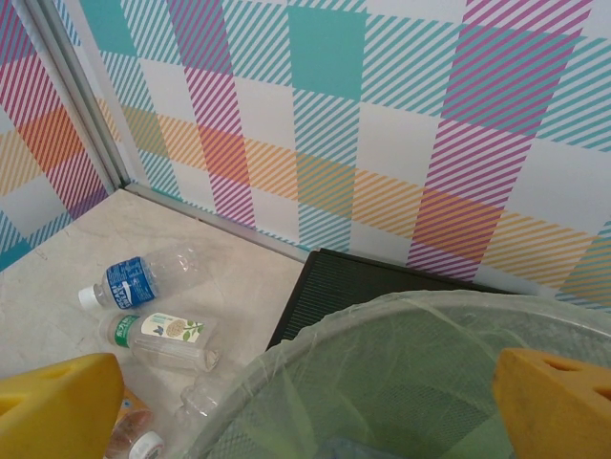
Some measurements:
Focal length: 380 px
line length the surface at (427,409) to the surface at (483,30) (mm): 305
camera depth of the surface at (66,312) (mm): 531
the surface at (427,409) camera depth (mm): 256
camera range to the surface at (126,81) (mm): 593
camera-to-surface at (206,77) distance (mm): 503
depth reading for the surface at (592,107) (mm): 308
